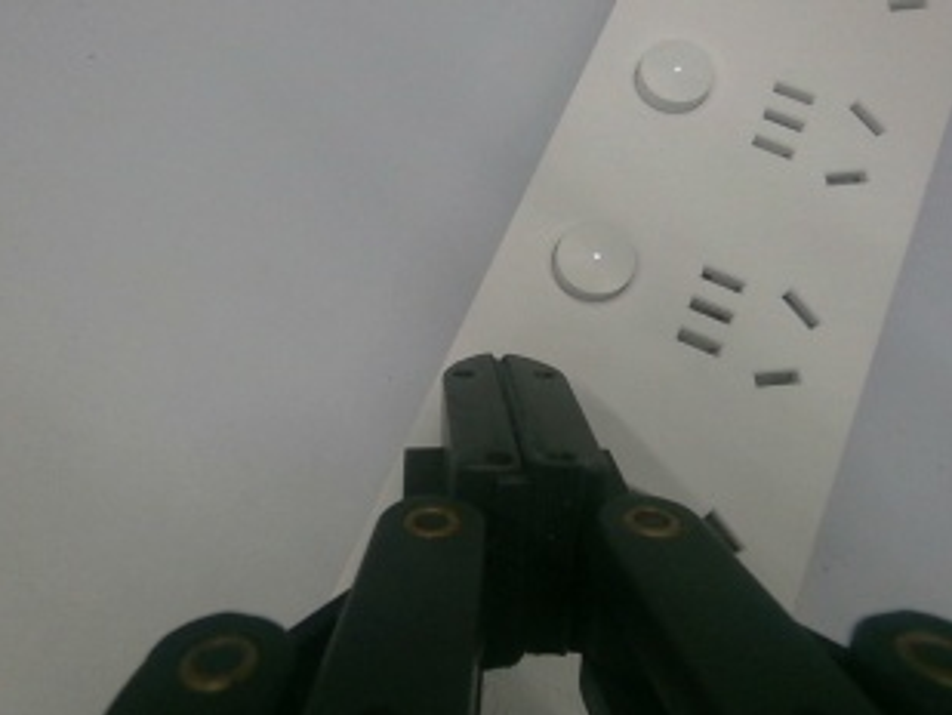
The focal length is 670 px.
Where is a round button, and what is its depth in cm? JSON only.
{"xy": [676, 69], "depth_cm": 12.6}
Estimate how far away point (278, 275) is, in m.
0.15
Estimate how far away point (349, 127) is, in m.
0.16
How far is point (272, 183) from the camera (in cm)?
15.8
